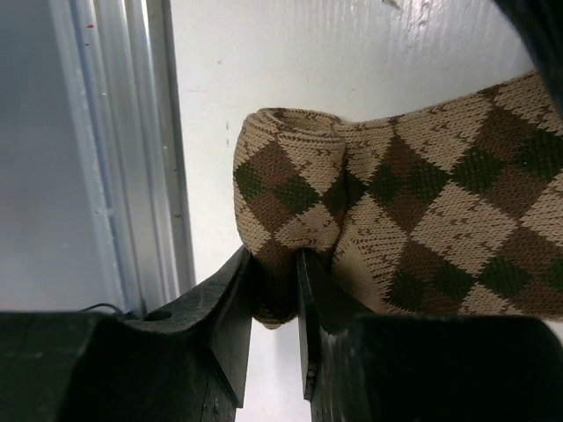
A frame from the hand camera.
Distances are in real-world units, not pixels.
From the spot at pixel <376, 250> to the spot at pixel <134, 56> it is 16.5 cm.
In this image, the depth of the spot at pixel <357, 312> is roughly 7.9 cm.
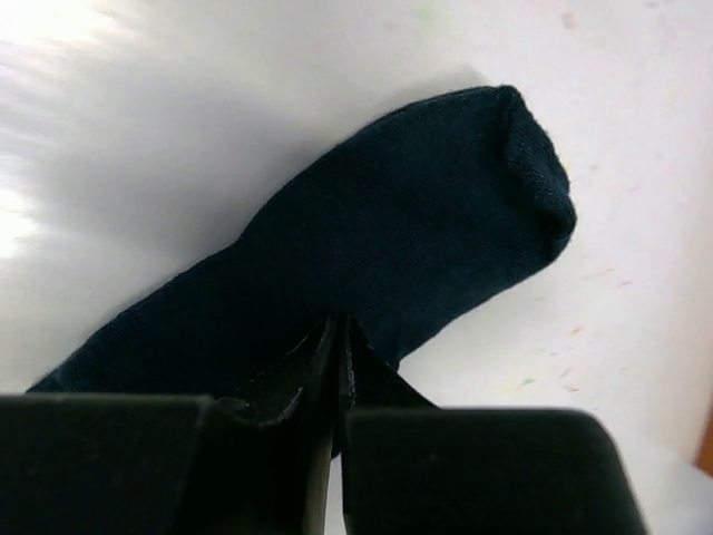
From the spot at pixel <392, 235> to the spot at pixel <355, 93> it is 4.5 cm.
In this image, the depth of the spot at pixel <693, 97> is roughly 20.8 cm.
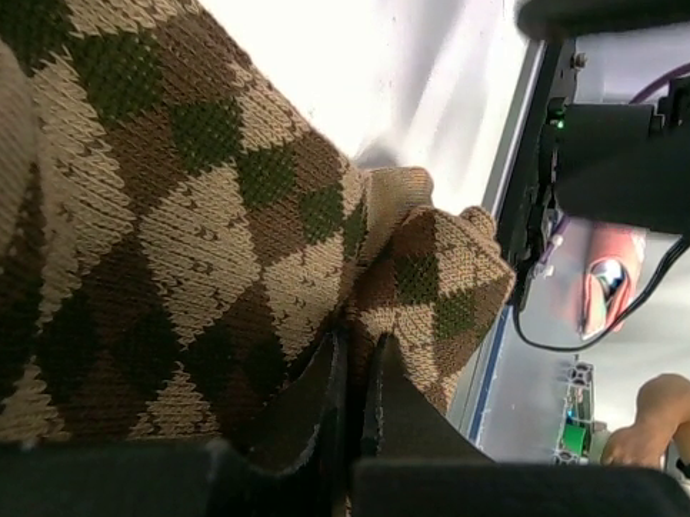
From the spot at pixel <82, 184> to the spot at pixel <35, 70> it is 1.5 cm.
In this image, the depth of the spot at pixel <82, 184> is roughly 7.8 cm.
